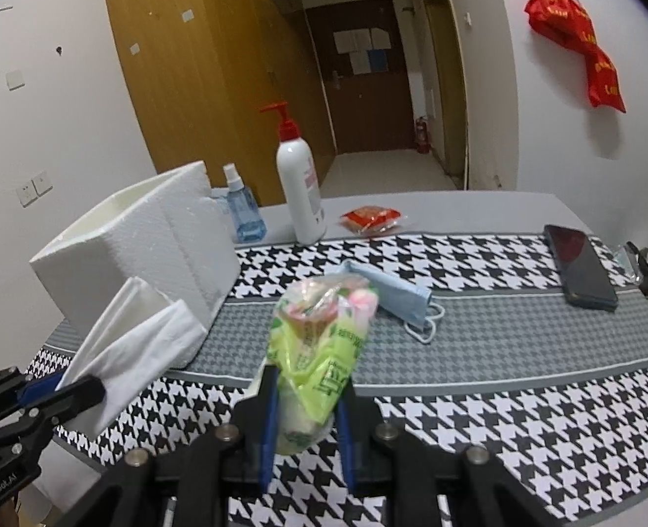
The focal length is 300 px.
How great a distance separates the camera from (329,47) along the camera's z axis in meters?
2.99

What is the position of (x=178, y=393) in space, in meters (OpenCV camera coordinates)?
(-0.138, 0.122, 0.244)

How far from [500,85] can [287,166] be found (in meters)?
1.32

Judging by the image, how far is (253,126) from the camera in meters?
1.50

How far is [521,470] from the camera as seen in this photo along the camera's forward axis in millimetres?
136

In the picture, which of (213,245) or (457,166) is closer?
(213,245)

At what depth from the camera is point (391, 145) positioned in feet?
11.86

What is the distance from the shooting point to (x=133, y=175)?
1333mm

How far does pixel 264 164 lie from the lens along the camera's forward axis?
1.63m

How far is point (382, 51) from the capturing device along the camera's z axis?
292.2 centimetres

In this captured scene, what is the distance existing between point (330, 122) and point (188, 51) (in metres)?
2.66

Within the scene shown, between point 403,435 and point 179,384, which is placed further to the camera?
point 179,384

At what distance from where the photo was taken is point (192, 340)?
0.15m

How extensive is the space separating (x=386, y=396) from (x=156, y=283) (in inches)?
8.42

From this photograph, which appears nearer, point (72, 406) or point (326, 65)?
point (72, 406)

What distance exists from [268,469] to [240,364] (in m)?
0.22

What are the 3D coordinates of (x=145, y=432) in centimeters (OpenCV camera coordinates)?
(-16.3, 15.1, 20.9)

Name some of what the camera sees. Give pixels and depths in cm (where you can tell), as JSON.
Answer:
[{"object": "red snack packet", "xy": [371, 218], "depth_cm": 41.3}, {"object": "blue spray bottle", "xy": [243, 208], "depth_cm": 44.9}, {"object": "black phone", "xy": [580, 268]}, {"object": "white pump bottle", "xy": [299, 189], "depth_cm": 38.2}, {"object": "blue face mask", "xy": [394, 292], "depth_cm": 26.5}, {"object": "green plastic packet", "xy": [319, 346], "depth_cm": 11.1}]
